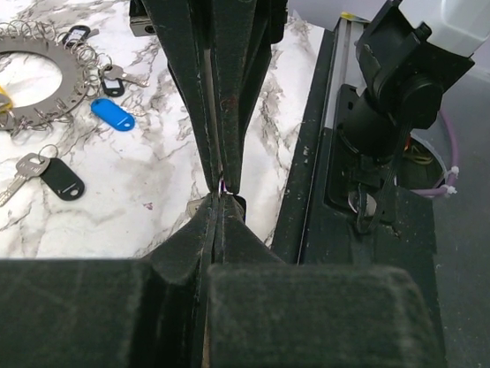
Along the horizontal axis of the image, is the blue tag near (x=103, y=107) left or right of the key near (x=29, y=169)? Right.
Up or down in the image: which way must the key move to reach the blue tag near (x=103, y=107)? Up.
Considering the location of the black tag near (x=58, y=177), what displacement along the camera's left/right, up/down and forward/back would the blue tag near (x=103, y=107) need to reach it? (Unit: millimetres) Left by 16 millimeters, down by 66 millimeters and back by 57 millimeters.
